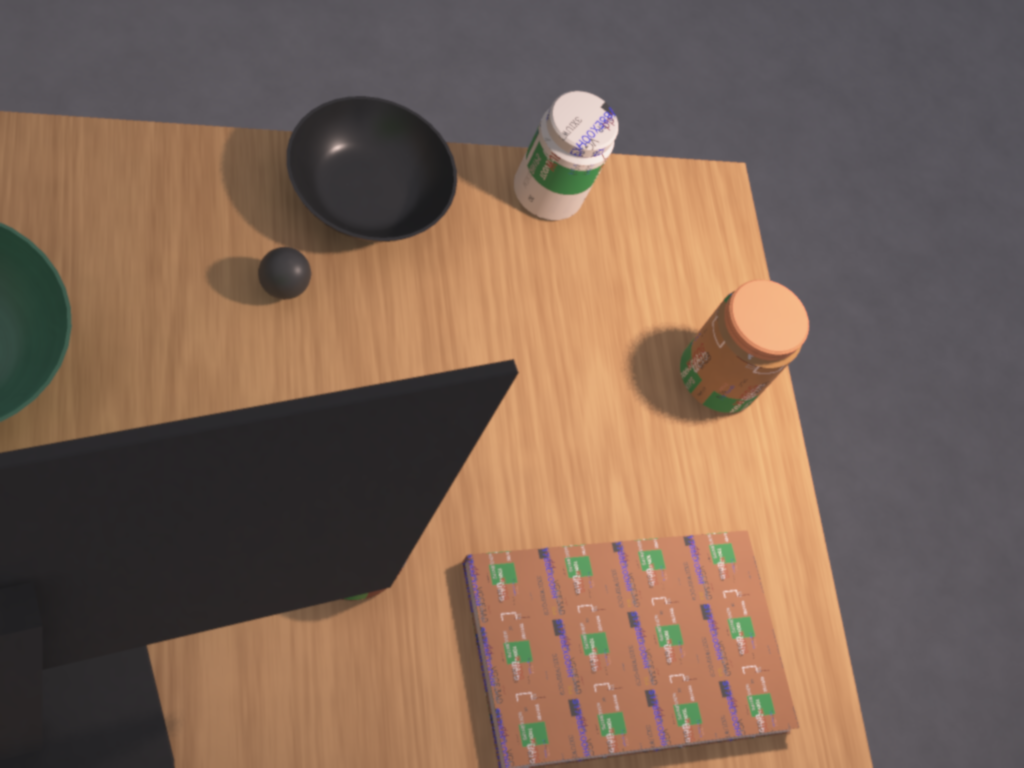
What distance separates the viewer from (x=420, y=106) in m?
2.30

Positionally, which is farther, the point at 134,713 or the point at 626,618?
the point at 626,618

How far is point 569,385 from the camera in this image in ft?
4.17

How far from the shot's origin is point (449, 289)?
1.28m

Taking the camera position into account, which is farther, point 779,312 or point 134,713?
point 779,312

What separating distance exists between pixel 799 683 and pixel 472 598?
0.899 feet

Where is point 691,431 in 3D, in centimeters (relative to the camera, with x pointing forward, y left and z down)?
(128.1, -15.3, 4.0)

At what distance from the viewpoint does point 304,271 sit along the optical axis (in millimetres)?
1207

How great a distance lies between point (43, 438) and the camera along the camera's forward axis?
1.12 metres

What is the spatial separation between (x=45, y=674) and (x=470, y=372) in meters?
0.47

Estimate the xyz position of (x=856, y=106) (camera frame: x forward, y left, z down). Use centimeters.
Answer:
(255.0, -58.3, -47.0)

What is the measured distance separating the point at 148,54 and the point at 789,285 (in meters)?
1.03

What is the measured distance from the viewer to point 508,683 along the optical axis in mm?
1118

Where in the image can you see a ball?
(284,273)

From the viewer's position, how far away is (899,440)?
226.1 centimetres

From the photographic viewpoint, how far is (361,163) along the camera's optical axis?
4.296 feet

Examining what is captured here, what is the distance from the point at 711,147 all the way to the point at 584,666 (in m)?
1.44

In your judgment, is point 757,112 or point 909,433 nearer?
point 909,433

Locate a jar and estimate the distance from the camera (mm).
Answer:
(744, 346), 1209 mm
